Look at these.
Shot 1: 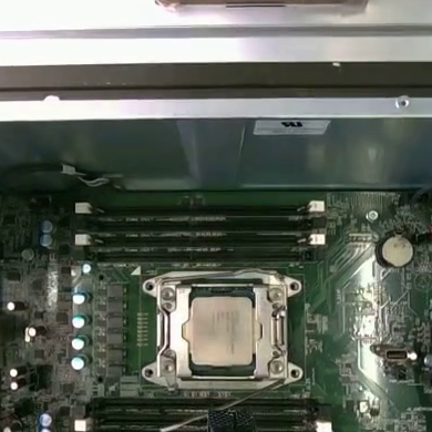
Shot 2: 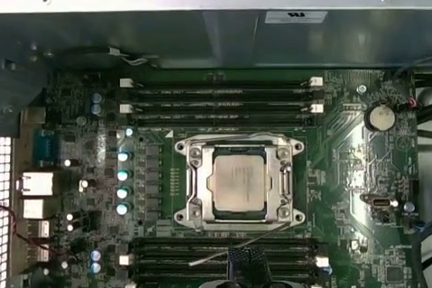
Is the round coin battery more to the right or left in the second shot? right
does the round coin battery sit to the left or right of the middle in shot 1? right
